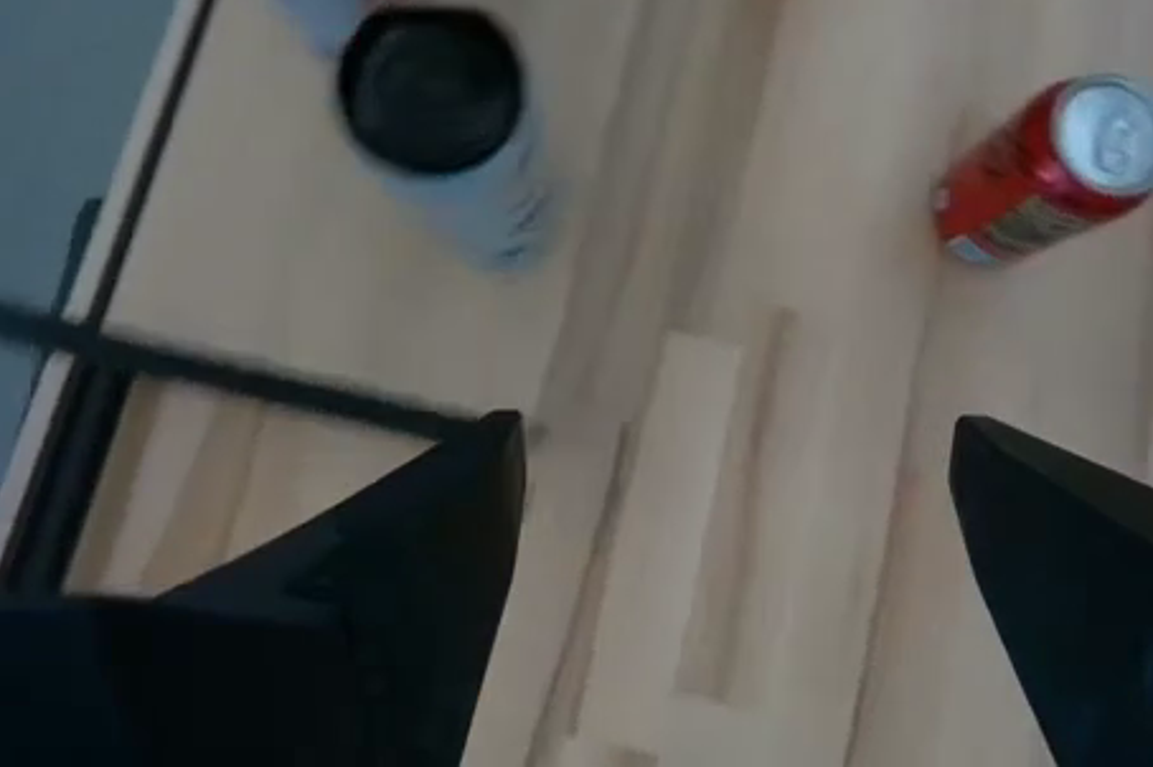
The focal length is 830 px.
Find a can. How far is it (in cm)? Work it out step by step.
Pixel: (1067, 168)
Edges: (1026, 104), (1078, 231)
Size in pixels = sqrt((1078 - 1026)^2 + (231 - 104)^2) = 137 px
Actual size: about 6.0 cm
Distance = focal length * actual size / size in pixels = 830 * 6.0 / 137 = 36.4 cm
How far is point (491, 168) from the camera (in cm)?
24.1
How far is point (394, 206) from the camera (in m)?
0.38
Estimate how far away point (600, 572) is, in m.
0.41
